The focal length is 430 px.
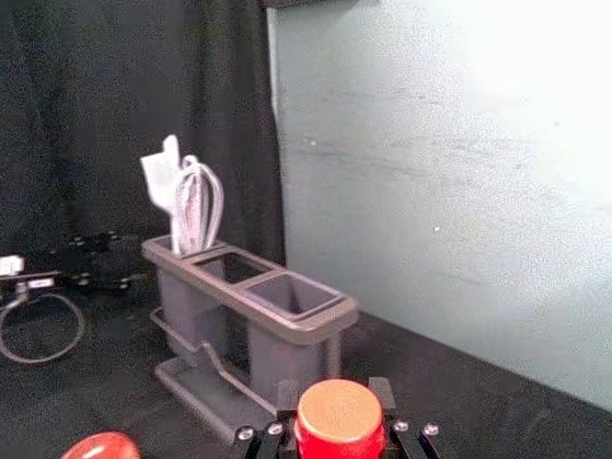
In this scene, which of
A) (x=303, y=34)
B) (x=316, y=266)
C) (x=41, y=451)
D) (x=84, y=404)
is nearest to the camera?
(x=41, y=451)

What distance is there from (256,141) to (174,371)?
0.69m

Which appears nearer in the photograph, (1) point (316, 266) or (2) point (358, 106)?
(2) point (358, 106)

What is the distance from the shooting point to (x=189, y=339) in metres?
0.42

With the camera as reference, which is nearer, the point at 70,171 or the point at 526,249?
the point at 526,249

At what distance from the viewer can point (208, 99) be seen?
100.8 cm

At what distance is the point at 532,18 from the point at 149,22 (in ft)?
2.38

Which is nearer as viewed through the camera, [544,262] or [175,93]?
[544,262]

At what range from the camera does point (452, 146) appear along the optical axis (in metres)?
0.78

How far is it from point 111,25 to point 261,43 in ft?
1.05

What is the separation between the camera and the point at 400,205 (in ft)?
2.91

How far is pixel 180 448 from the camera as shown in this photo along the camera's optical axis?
1.267 ft

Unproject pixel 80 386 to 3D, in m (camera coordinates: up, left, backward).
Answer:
(-0.172, 0.248, -0.468)

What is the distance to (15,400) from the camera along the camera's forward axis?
1.464 feet

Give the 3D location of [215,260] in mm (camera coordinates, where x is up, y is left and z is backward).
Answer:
(-28, 83, -395)

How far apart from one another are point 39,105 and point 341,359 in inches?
29.26

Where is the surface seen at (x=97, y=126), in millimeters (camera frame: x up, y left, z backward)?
(216, 437, -902)

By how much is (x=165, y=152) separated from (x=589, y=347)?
2.364ft

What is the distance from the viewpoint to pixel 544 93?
2.172 ft

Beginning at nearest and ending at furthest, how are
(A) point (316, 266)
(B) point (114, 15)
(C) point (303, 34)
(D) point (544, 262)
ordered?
1. (D) point (544, 262)
2. (B) point (114, 15)
3. (C) point (303, 34)
4. (A) point (316, 266)

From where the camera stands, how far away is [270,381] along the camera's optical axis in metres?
0.33

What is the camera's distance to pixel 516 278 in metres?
0.76

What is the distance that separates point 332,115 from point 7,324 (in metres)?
0.71
